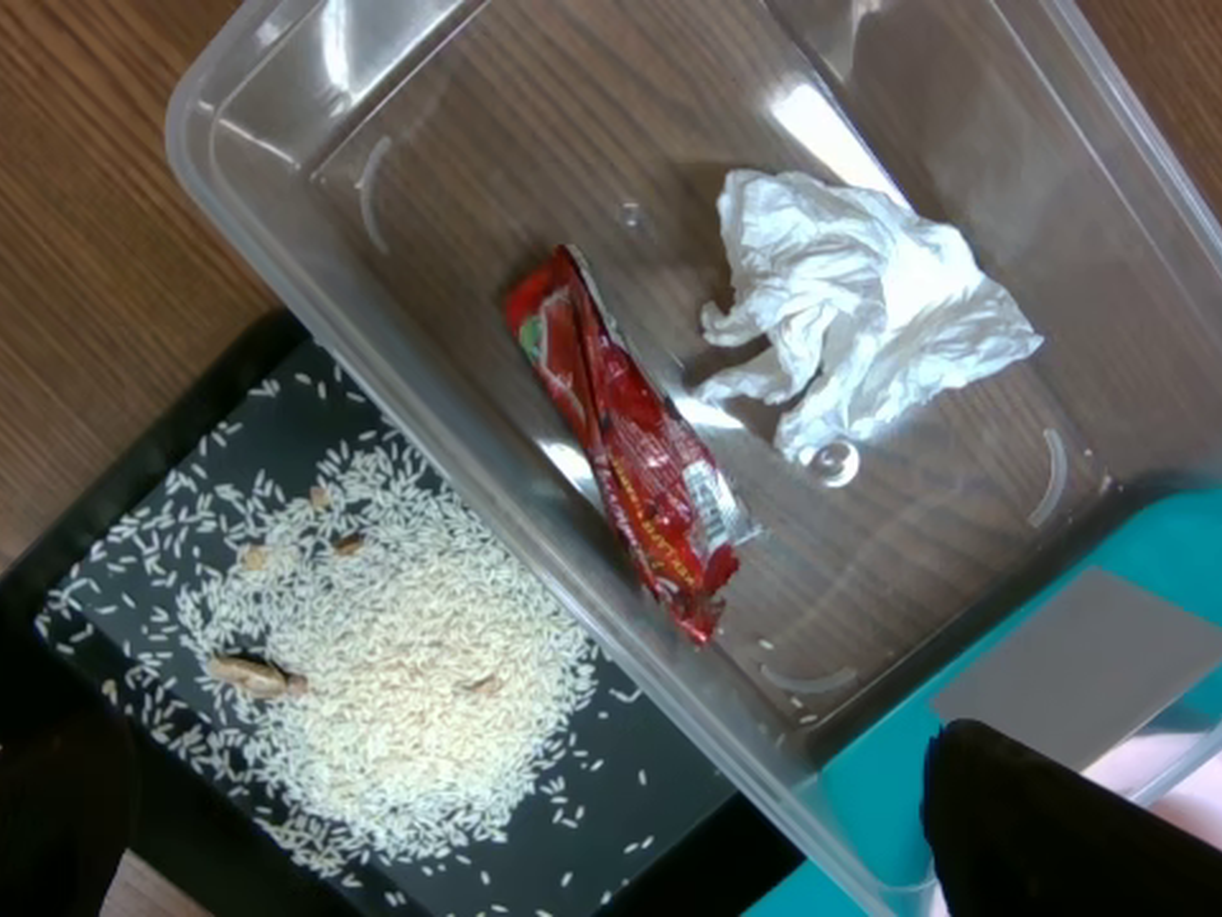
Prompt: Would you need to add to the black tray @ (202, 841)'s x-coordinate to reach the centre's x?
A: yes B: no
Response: A

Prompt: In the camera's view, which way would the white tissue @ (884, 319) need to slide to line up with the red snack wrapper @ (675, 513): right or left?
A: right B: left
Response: B

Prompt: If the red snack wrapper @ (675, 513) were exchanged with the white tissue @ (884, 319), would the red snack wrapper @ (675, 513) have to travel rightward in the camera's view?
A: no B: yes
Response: B

